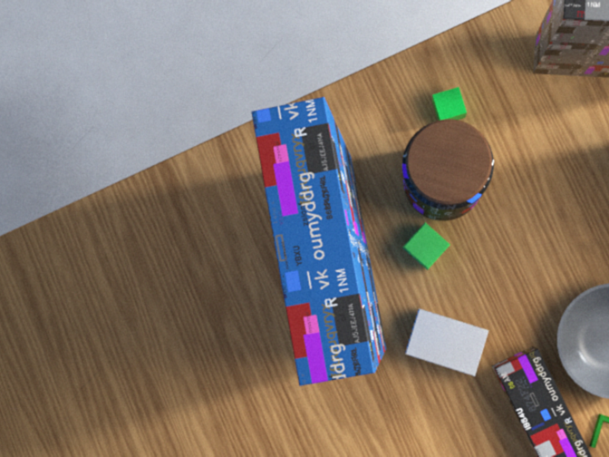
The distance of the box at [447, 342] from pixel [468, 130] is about 8.6 inches.
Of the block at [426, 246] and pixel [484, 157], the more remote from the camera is the block at [426, 246].
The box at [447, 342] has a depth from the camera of 33.8 inches.
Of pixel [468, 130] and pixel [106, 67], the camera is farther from pixel [106, 67].
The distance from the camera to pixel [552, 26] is 30.7 inches.
